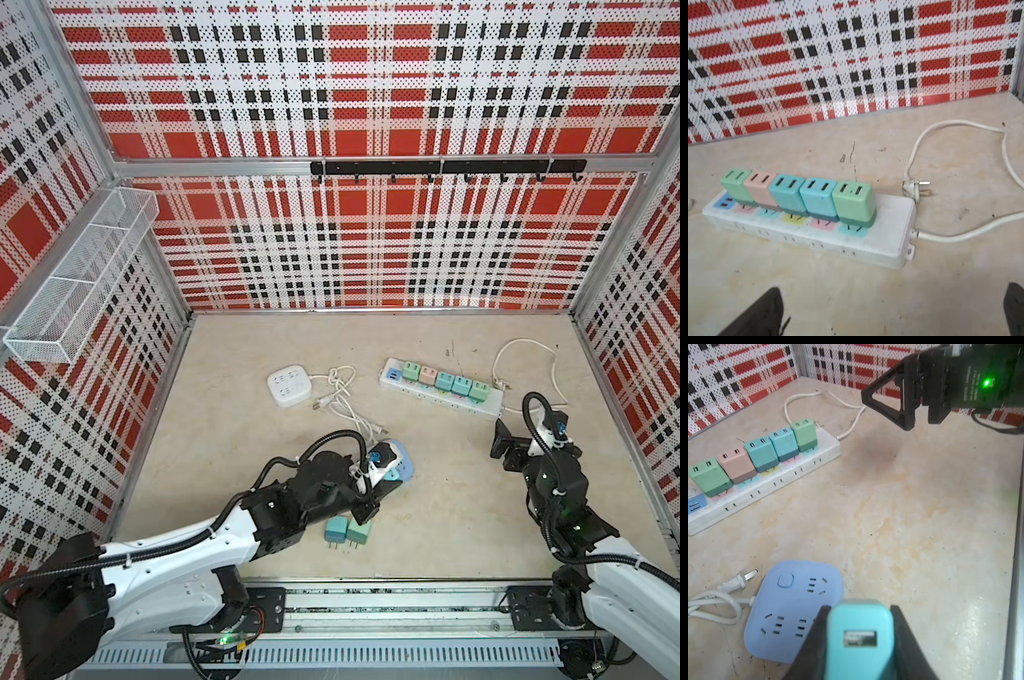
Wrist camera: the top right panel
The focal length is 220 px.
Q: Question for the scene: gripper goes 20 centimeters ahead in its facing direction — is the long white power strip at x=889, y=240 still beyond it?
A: no
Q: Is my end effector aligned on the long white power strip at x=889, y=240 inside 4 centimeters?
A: no
